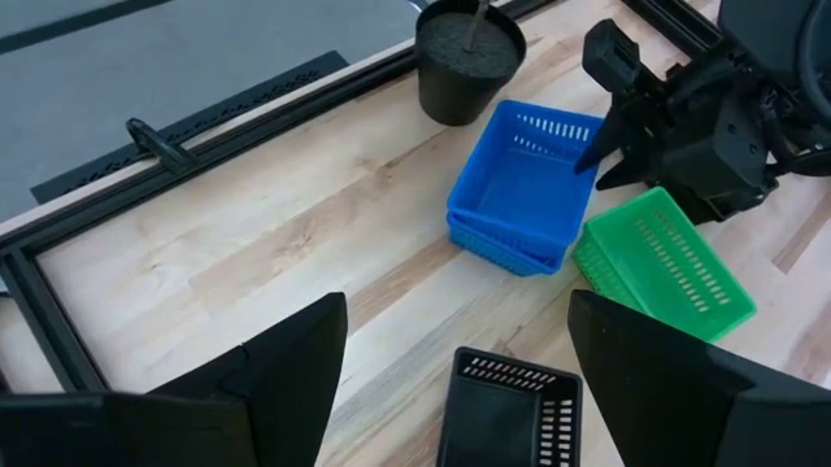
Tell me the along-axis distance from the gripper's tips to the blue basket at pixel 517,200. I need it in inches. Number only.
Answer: 14.1
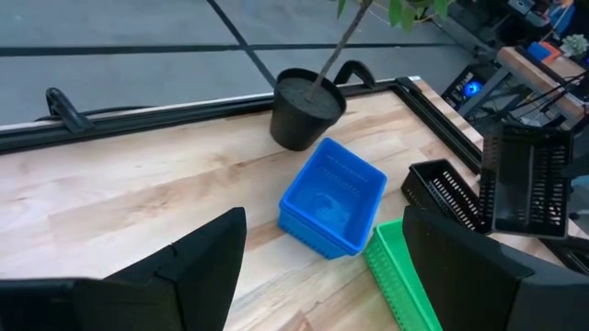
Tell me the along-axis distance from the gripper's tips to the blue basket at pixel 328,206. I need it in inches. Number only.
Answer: 12.3
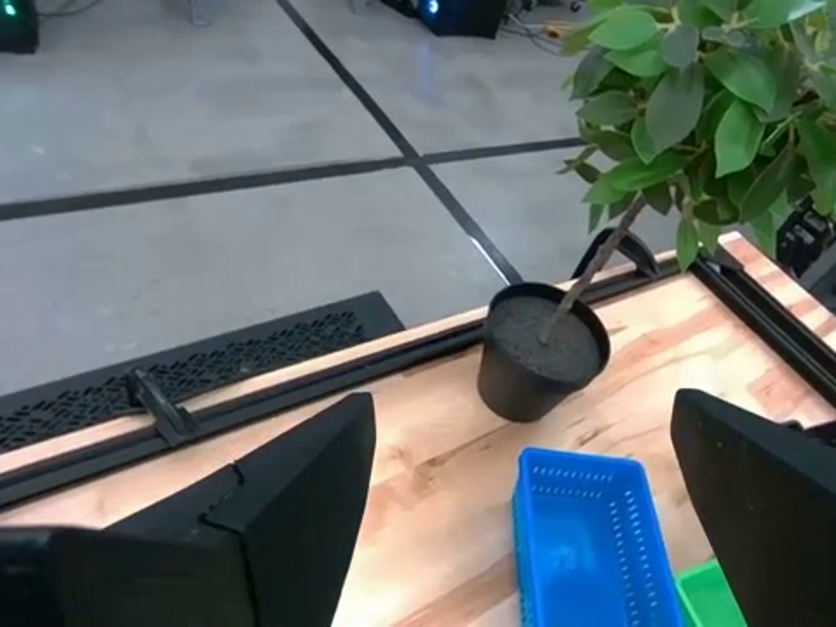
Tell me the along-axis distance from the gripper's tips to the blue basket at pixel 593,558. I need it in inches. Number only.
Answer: 11.2
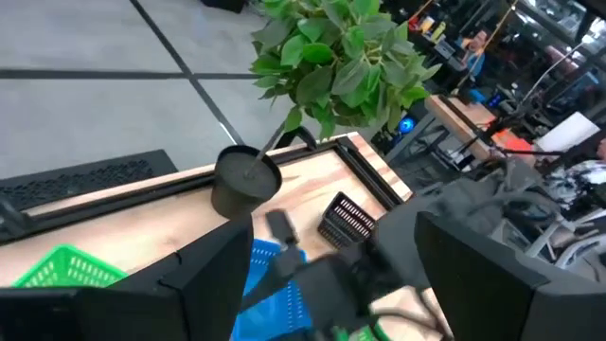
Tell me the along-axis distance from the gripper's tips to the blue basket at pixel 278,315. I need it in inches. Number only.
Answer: 11.0
